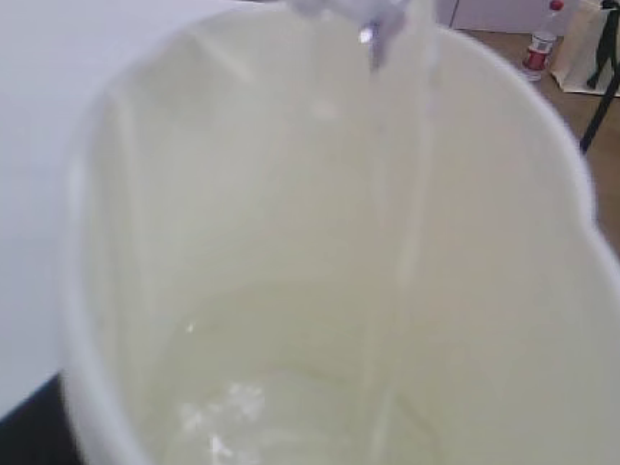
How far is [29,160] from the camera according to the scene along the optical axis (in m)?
0.303

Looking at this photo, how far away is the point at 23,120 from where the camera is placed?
1.061 ft

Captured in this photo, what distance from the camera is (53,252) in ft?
0.871

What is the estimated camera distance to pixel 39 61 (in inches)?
14.29

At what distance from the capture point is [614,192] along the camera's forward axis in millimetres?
1722

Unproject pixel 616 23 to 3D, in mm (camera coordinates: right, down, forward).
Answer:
(846, -578, 1957)

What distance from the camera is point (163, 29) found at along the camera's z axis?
40.9 cm

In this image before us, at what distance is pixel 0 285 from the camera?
250 millimetres

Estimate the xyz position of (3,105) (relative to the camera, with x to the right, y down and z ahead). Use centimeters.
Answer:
(-14.5, -6.0, 32.9)

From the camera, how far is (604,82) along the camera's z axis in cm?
207.4

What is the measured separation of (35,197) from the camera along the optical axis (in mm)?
286
